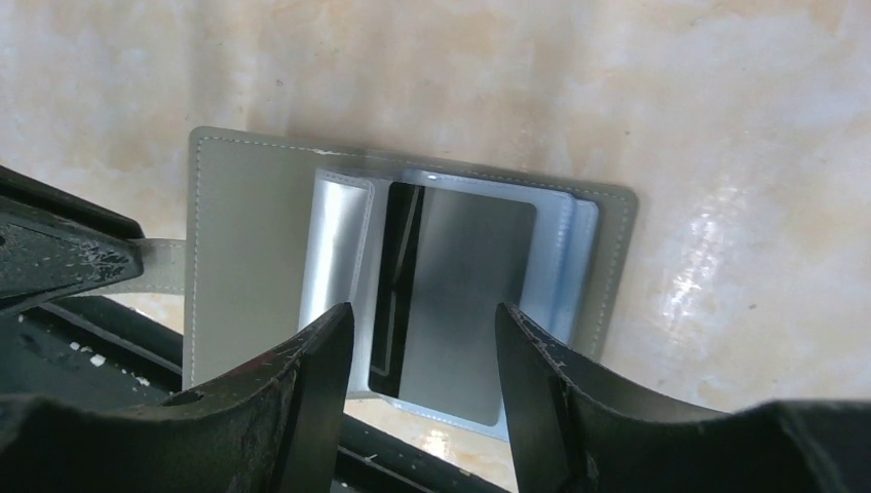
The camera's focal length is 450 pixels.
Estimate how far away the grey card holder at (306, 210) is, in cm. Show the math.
Actual size ≈ 15.5 cm
Edges: (188, 255), (609, 319)
Apparent size = √((609 - 188)² + (319 - 255)²) = 426 px
Depth = focal length · actual size / apparent size = 450 · 15.5 / 426 = 16.4 cm
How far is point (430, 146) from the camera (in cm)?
16.8
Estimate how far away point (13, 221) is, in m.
0.126
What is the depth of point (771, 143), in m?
0.135
